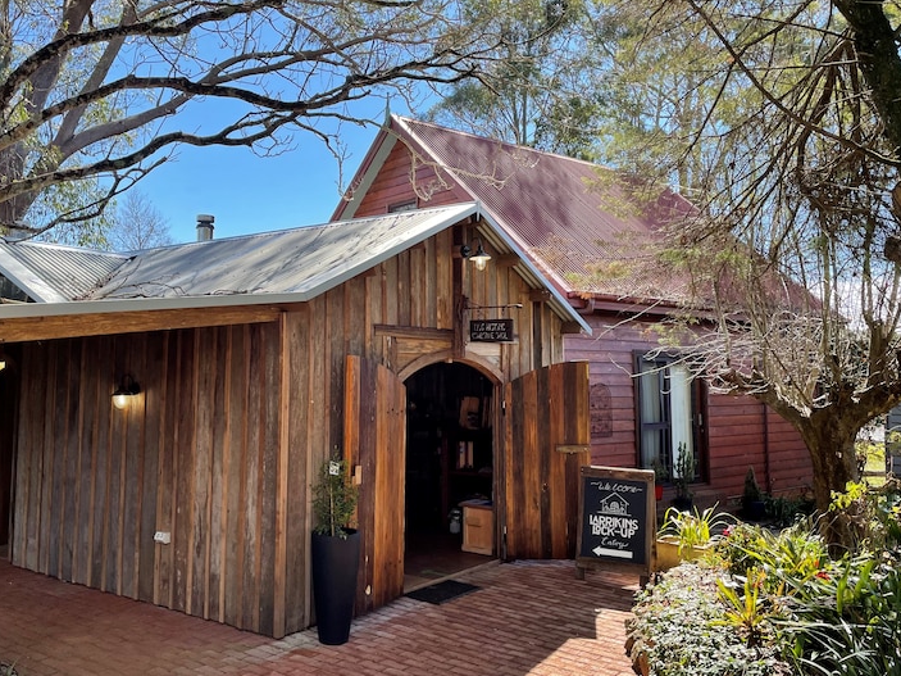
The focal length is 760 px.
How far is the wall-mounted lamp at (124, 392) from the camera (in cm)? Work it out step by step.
Edge pixels: (137, 381), (113, 407)
True size: about 29.8 cm
Apparent size = sqrt((137 - 113)^2 + (407 - 381)^2) = 35 px
Depth = focal length * true size / apparent size = 760 * 29.8 / 35 = 647.1 cm
